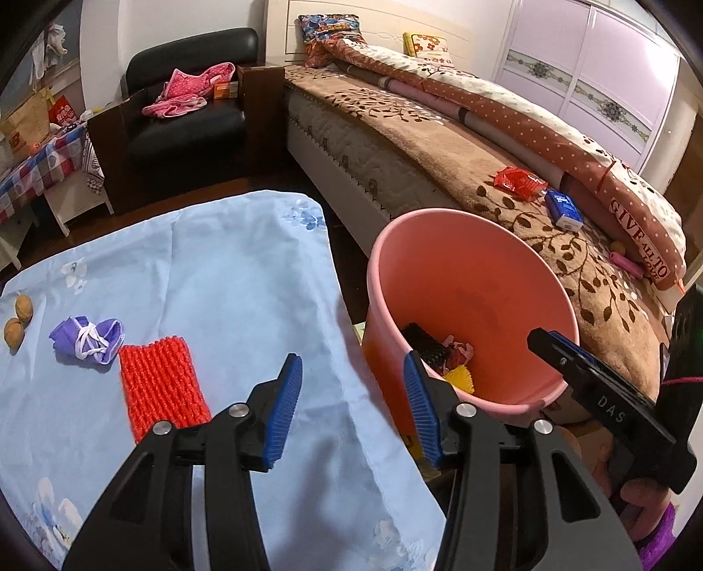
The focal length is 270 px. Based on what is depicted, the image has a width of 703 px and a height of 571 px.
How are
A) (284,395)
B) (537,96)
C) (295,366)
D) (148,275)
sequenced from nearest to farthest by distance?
(284,395)
(295,366)
(148,275)
(537,96)

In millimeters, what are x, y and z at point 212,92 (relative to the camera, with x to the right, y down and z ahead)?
(-712, -1002, 965)

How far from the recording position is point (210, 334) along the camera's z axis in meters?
0.19

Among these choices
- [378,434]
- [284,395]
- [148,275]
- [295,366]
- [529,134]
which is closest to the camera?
[284,395]

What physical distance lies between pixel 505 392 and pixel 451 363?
9.5cm

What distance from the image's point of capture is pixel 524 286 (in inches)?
11.00

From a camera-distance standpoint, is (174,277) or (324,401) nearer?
(324,401)

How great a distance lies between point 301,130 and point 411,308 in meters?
0.94

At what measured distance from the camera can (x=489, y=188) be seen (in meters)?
0.39

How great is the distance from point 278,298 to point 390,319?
9.8 centimetres

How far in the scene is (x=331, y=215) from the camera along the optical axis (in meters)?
1.04

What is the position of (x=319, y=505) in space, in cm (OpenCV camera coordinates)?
(-2.1, 13.4, 12.8)

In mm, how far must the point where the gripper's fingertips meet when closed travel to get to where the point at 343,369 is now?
58

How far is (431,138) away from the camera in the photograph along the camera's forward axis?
48.9cm

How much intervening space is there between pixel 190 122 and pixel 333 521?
4.252 ft

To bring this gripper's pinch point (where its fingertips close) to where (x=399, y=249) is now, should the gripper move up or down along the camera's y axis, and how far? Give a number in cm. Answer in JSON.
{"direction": "up", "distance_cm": 7.5}

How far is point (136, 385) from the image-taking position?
0.14 meters

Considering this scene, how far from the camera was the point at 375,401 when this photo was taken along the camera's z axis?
0.18 meters

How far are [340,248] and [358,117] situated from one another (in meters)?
0.46

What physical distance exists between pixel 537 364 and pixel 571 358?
12.6 centimetres

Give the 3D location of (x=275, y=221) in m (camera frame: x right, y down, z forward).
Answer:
(-0.078, -0.069, 0.260)

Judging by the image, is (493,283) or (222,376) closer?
(222,376)

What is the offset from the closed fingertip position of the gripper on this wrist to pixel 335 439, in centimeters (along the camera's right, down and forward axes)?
(-1.1, 6.1, 2.4)

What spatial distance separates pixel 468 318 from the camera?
0.37m

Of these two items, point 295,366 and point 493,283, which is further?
point 493,283

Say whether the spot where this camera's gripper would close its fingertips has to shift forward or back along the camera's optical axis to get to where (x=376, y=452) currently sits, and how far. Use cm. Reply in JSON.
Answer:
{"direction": "forward", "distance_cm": 1.9}

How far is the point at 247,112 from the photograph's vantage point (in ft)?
2.98
